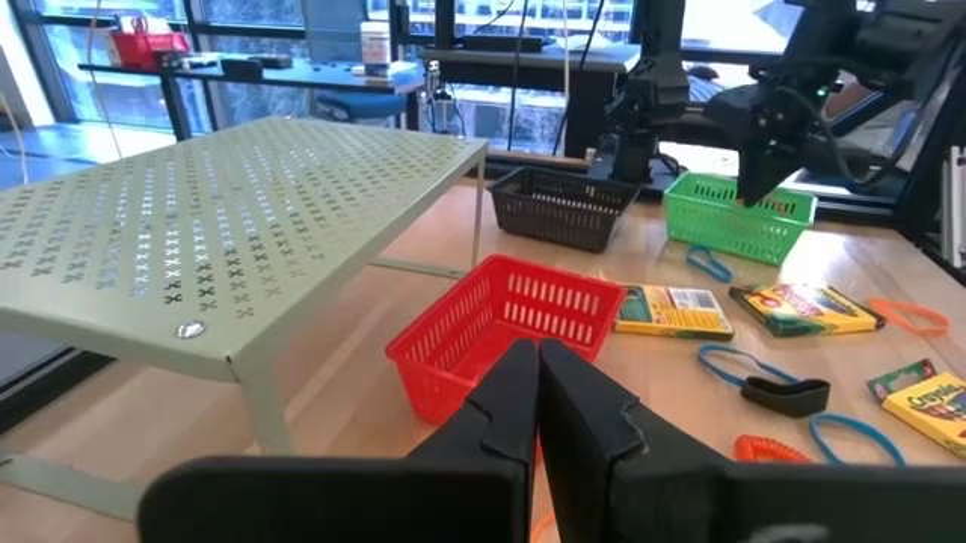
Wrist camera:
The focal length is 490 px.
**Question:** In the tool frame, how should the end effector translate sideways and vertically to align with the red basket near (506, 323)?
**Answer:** 0.5 cm right, then 12.2 cm down

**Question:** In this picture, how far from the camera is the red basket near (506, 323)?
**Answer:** 41.1 cm

